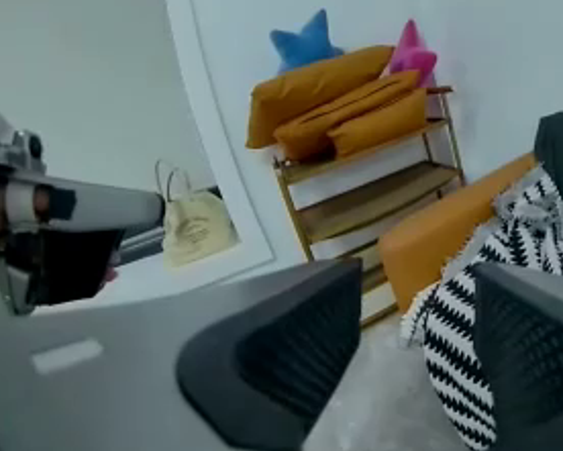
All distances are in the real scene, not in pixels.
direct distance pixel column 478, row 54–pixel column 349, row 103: 562 mm
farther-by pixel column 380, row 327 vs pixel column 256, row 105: 343 mm
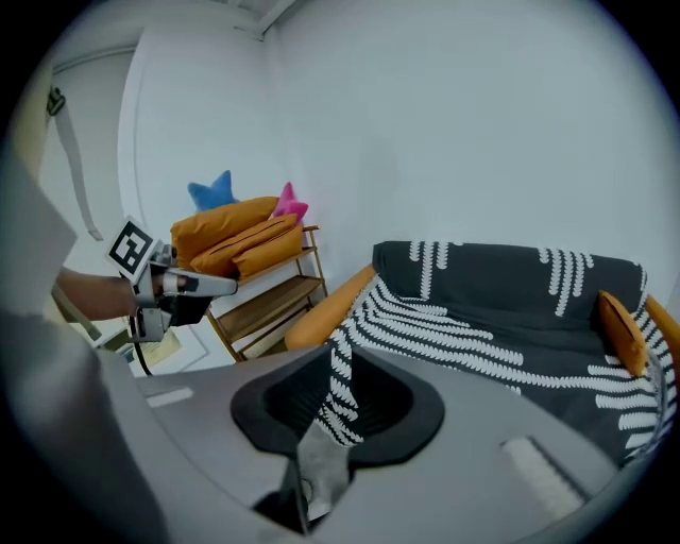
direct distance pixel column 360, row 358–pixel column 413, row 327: 586 mm
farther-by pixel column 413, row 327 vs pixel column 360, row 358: 496 mm
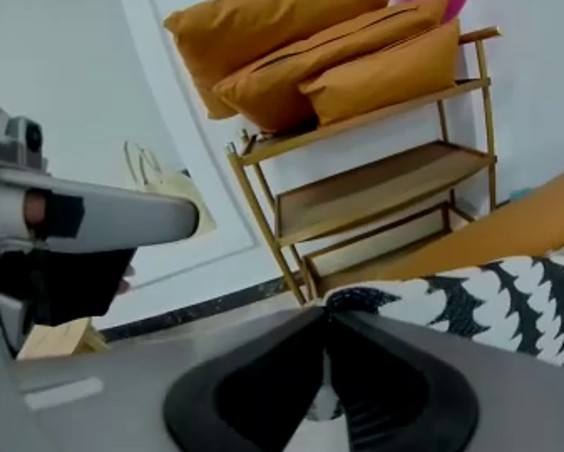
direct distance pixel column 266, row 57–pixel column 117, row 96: 668 mm
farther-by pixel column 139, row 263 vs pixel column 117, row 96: 355 mm
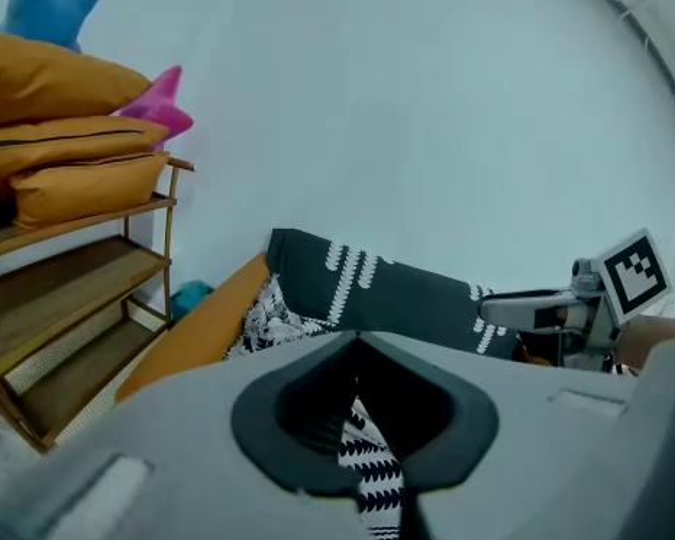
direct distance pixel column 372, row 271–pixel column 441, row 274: 290 mm
